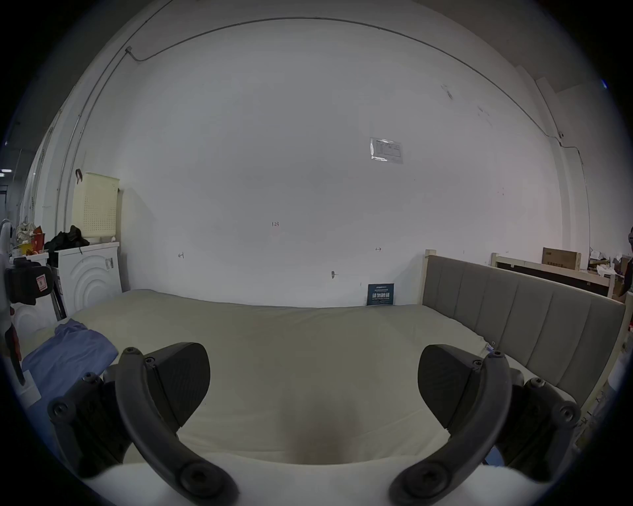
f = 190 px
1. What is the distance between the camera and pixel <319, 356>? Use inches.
22.4
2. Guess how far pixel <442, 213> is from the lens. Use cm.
109.4
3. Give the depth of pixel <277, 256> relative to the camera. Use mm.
1049
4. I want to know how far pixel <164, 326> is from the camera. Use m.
0.600
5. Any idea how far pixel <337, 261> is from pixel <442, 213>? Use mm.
826
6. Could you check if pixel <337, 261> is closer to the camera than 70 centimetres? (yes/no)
No.
